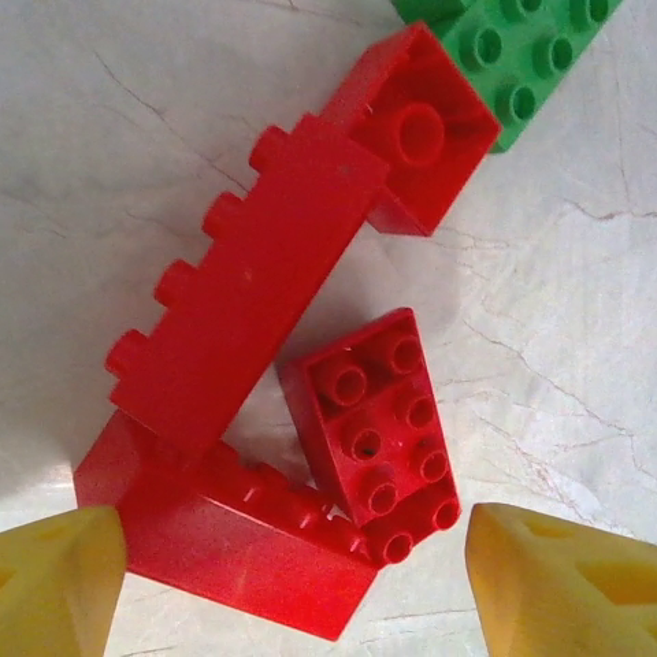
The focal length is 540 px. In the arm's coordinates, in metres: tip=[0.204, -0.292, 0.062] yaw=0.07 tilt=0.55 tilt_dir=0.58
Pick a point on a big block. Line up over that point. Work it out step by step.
Big block: at (229, 526)
Going straight down, the gripper lands at: (247, 486)
Offset right in the image ≈ -0.004 m
Offset up in the image ≈ -0.006 m
Image right, in the arm's axes = (cos(yaw), sin(yaw)) = (cos(0.07), sin(0.07)) = (0.998, 0.070)
Image up, in the arm's axes = (-sin(yaw), cos(yaw)) = (-0.070, 0.998)
Move = offset right × image right + offset up × image up = -0.004 × (0.998, 0.070) + (-0.006) × (-0.070, 0.998) = (-0.004, -0.006) m
New position = tip + move = (0.204, -0.292) + (-0.004, -0.006) = (0.200, -0.298) m
Length of the move = √((-0.004)² + (-0.006)²) = 0.007 m
Lined up before the move (within 0.02 m)? 0.007 < 0.02, so yes
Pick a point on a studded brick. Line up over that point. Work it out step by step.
Studded brick: at (378, 431)
Going straight down, the gripper lands at: (247, 486)
Offset right in the image ≈ 0.036 m
Offset up in the image ≈ 0.003 m
Image right, in the arm's axes = (cos(yaw), sin(yaw)) = (cos(0.07), sin(0.07)) = (0.998, 0.070)
Image up, in the arm's axes = (-sin(yaw), cos(yaw)) = (-0.070, 0.998)
Move = offset right × image right + offset up × image up = 0.036 × (0.998, 0.070) + 0.003 × (-0.070, 0.998) = (0.036, 0.006) m
New position = tip + move = (0.204, -0.292) + (0.036, 0.006) = (0.240, -0.286) m
Length of the move = √(0.036² + 0.006²) = 0.036 m
Lined up before the move (within 0.02 m)? 0.036 ≥ 0.02, so no
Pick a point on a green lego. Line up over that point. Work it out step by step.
Green lego: at (515, 56)
Going straight down, the gripper lands at: (247, 486)
Offset right in the image ≈ 0.071 m
Offset up in the image ≈ 0.090 m
Image right, in the arm's axes = (cos(yaw), sin(yaw)) = (cos(0.07), sin(0.07)) = (0.998, 0.070)
Image up, in the arm's axes = (-sin(yaw), cos(yaw)) = (-0.070, 0.998)
Move = offset right × image right + offset up × image up = 0.071 × (0.998, 0.070) + 0.090 × (-0.070, 0.998) = (0.065, 0.095) m
New position = tip + move = (0.204, -0.292) + (0.065, 0.095) = (0.269, -0.197) m
Length of the move = √(0.065² + 0.095²) = 0.115 m
Lined up before the move (within 0.02 m)? 0.115 ≥ 0.02, so no
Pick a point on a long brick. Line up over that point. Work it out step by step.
Long brick: at (242, 293)
Going straight down, the gripper lands at: (247, 486)
Offset right in the image ≈ -0.001 m
Offset up in the image ≈ 0.040 m
Image right, in the arm's axes = (cos(yaw), sin(yaw)) = (cos(0.07), sin(0.07)) = (0.998, 0.070)
Image up, in the arm's axes = (-sin(yaw), cos(yaw)) = (-0.070, 0.998)
Move = offset right × image right + offset up × image up = -0.001 × (0.998, 0.070) + 0.040 × (-0.070, 0.998) = (-0.004, 0.040) m
New position = tip + move = (0.204, -0.292) + (-0.004, 0.040) = (0.200, -0.252) m
Length of the move = √((-0.004)² + 0.040²) = 0.040 m
Lined up before the move (within 0.02 m)? 0.040 ≥ 0.02, so no
